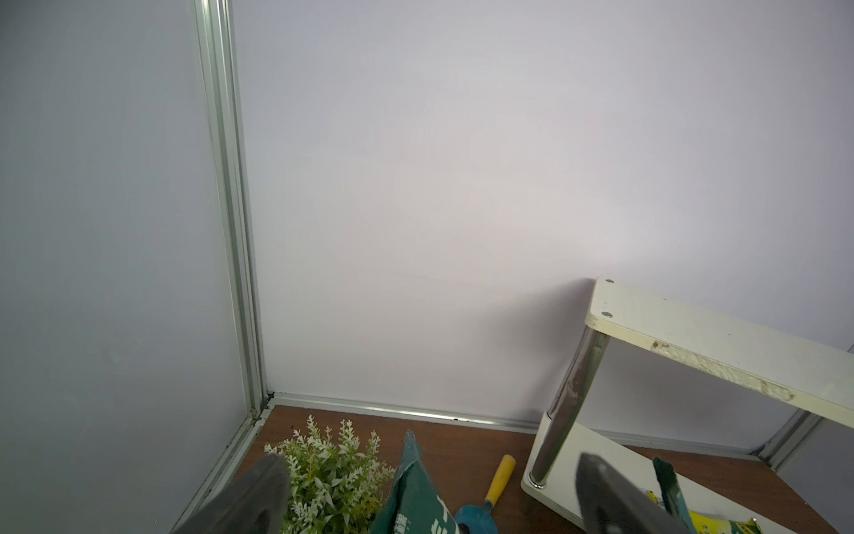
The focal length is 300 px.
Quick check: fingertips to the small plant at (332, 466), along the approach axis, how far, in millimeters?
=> The small plant at (332, 466): 136 mm.
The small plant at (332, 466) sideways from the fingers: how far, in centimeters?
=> Around 10 cm to the left.
